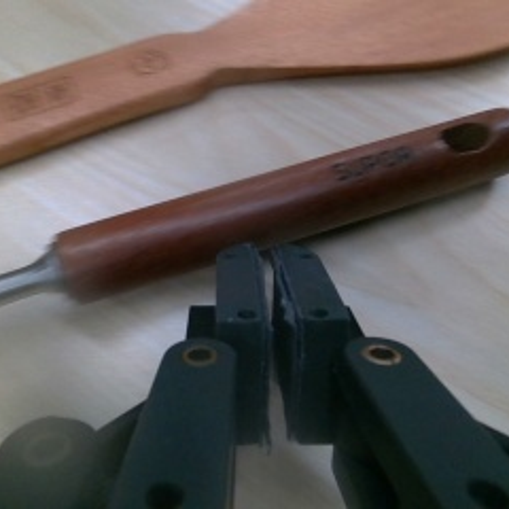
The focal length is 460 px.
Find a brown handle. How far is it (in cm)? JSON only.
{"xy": [312, 196], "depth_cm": 10.9}
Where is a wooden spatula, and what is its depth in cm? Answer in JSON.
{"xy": [285, 37], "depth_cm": 14.4}
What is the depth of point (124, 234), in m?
0.10
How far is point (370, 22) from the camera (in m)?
0.15
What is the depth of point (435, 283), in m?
0.12
